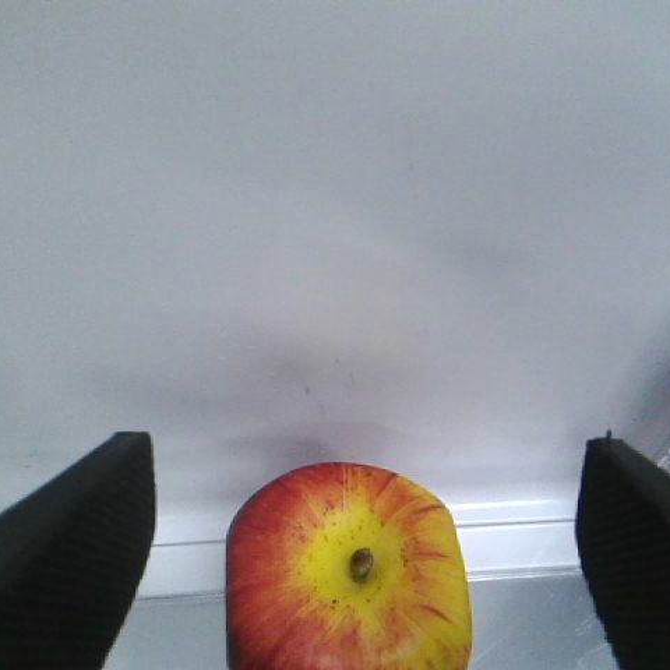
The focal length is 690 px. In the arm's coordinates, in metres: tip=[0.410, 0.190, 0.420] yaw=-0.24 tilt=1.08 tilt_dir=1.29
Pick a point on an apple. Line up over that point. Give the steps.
Apple: pixel (348, 579)
Spot straight below the gripper: (347, 614)
Offset right in the picture ≈ 0.000 m
Offset up in the picture ≈ 0.009 m
Picture right, in the arm's axes = (cos(yaw), sin(yaw)) = (cos(-0.24), sin(-0.24)) = (0.971, -0.238)
Picture up, in the arm's axes = (-sin(yaw), cos(yaw)) = (0.238, 0.971)
Move = offset right * picture right + offset up * picture up = 0.000 * (0.971, -0.238) + 0.009 * (0.238, 0.971) = (0.002, 0.009) m
Target = tip + move = (0.410, 0.190) + (0.002, 0.009) = (0.412, 0.199) m
Length of the move = sqrt(0.002^2 + 0.009^2) = 0.009 m
Lined up before moving (within 0.02 m)? 0.009 < 0.02, so yes
